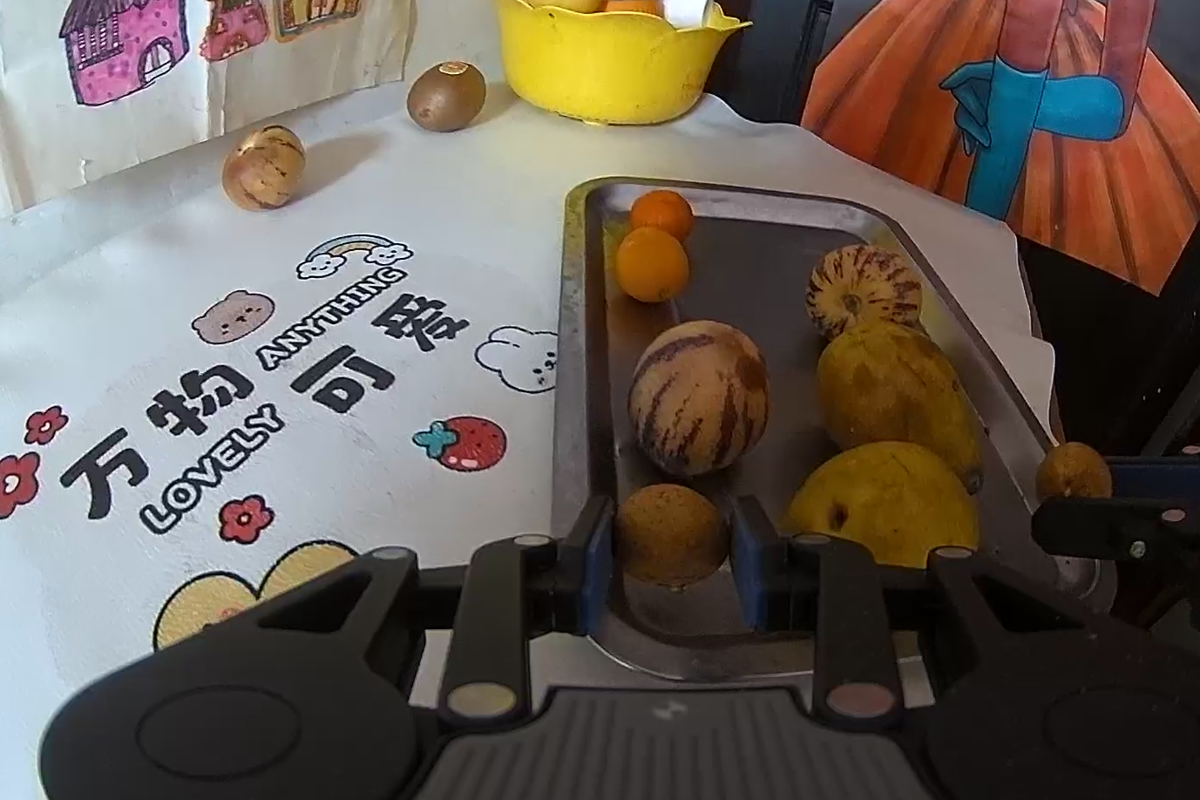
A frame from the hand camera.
The small striped fruit seen at x=696, y=403 wider than 3 in? Answer in JSON. -> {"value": false}
To get the small brown round fruit seen at x=449, y=95 to the small striped fruit seen at x=696, y=403, which way does it have to go in the frame: down or up? Answer in JSON. -> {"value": "down"}
For the metal tray seen at x=754, y=245 to reach the small striped fruit seen at x=696, y=403, which vertical direction in the image does it need to move? Answer in JSON. -> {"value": "down"}
Imagine someone sliding the metal tray seen at x=754, y=245 over to the small brown round fruit seen at x=449, y=95. Right or left, in the image? Answer in JSON. -> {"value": "left"}
Across the image, toward the small striped fruit seen at x=696, y=403, which way does the small brown round fruit seen at x=449, y=95 need to go? Left or right? Answer in JSON. -> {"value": "right"}
If the robot picked up the small striped fruit seen at x=696, y=403, which way would it have to carry it in the image to reach the yellow bowl seen at x=613, y=68, down or up? Answer in JSON. -> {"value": "up"}
